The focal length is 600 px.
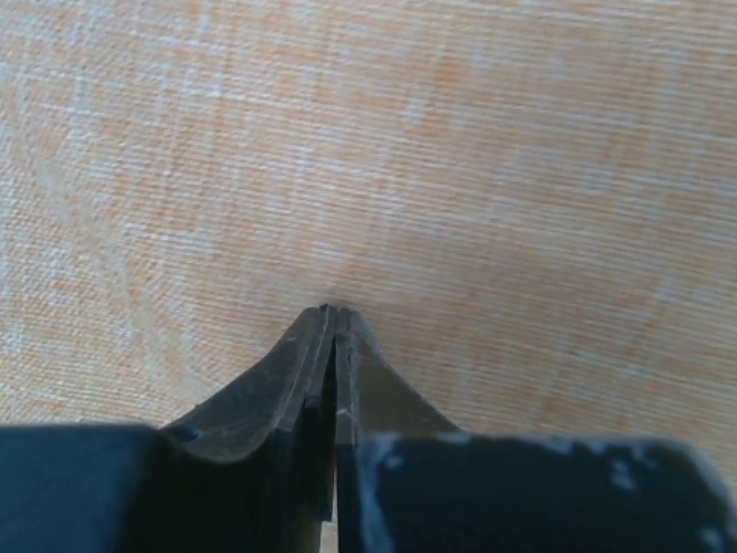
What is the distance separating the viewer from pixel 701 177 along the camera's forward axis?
0.426 feet

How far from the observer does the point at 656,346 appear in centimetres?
14.2

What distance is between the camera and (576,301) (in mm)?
143

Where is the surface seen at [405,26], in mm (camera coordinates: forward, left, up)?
(133, -8, 56)

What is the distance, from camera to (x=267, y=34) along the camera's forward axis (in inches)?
5.43

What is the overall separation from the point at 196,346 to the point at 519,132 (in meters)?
0.10

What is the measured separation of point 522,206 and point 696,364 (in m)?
0.06

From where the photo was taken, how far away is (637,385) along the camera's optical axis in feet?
0.48

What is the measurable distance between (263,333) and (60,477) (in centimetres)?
13.0

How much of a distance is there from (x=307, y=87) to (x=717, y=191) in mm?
95

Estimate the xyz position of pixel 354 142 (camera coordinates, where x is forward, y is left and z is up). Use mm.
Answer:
(142, 3, 32)

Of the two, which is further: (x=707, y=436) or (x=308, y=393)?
(x=707, y=436)

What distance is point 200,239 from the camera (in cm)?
15.6

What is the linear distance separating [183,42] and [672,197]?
11.9 centimetres

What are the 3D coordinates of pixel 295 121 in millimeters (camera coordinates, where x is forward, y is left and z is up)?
(144, 18, 38)

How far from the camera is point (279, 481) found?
6.2cm

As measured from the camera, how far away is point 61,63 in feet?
0.49

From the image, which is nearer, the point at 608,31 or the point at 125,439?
the point at 125,439

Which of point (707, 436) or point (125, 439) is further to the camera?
point (707, 436)

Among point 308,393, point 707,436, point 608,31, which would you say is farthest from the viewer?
point 707,436

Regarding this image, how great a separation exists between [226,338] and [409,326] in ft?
0.17

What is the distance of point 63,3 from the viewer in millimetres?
145

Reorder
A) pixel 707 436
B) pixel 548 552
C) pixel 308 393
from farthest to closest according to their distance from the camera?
pixel 707 436, pixel 308 393, pixel 548 552
